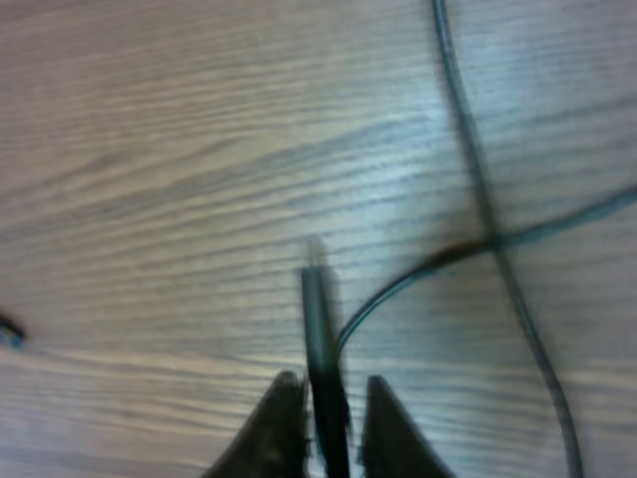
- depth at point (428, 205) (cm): 20.9
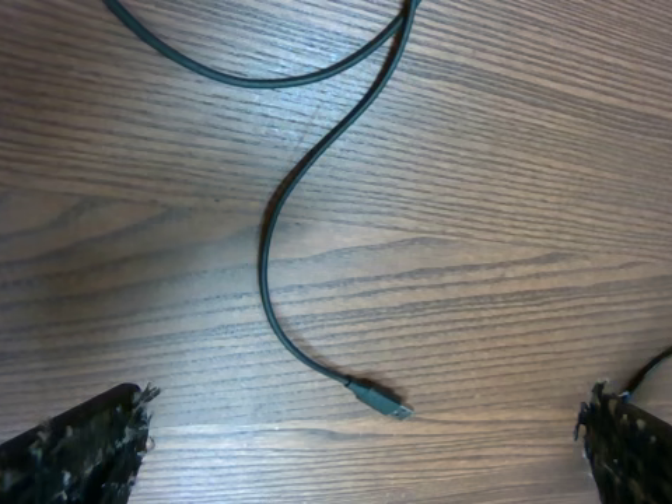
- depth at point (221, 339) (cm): 24.1
